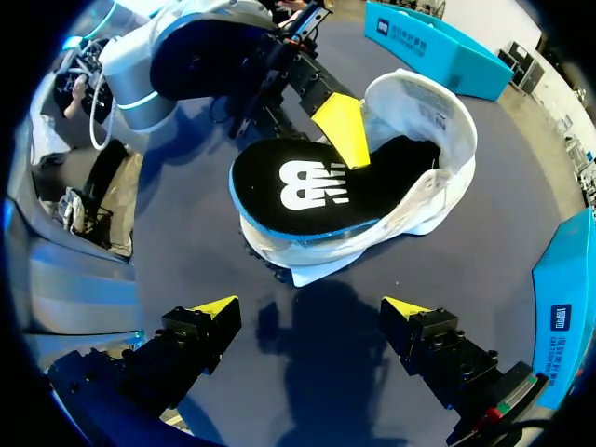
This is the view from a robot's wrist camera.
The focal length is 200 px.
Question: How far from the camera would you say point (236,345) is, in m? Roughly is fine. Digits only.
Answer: 0.18

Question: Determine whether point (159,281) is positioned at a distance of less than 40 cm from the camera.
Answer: Yes

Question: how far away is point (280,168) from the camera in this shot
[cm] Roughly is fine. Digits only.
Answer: 8

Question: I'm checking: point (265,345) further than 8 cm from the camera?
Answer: Yes

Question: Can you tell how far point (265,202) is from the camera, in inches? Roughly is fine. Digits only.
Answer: 3

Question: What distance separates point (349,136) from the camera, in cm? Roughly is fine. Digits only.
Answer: 9

